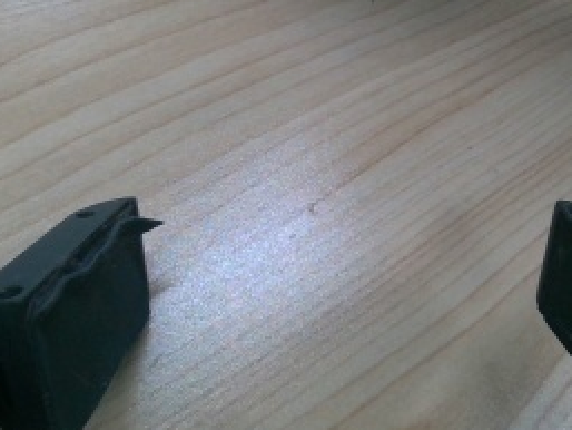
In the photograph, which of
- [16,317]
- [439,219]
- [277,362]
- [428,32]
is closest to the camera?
[16,317]

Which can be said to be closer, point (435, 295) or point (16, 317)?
point (16, 317)

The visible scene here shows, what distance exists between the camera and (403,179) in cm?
13.0

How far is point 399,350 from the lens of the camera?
107mm

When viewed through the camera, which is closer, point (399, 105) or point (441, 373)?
point (441, 373)

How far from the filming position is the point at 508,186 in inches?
5.31

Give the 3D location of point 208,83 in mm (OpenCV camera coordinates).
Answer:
(-21, -36, 134)

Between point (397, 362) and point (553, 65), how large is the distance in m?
0.123

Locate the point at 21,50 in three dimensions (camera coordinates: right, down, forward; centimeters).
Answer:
(-6.8, -4.2, 12.9)

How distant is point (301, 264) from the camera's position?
11.3 cm

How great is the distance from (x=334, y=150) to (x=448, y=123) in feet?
0.126

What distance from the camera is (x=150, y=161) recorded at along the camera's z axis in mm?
120

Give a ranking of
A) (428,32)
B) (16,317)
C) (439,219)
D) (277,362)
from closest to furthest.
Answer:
(16,317) → (277,362) → (439,219) → (428,32)

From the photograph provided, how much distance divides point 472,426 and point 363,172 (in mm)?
67

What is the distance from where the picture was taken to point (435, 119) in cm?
14.2

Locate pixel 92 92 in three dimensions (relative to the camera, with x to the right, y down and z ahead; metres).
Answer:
(-0.049, -0.031, 0.126)

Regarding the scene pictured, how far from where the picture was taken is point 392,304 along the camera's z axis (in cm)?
11.2

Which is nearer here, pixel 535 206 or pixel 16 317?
pixel 16 317

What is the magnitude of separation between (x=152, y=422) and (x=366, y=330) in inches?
1.90

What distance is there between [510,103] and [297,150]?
75mm

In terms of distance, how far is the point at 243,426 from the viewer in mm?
94

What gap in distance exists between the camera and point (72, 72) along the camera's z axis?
0.128 m

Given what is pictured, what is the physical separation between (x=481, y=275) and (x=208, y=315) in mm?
68
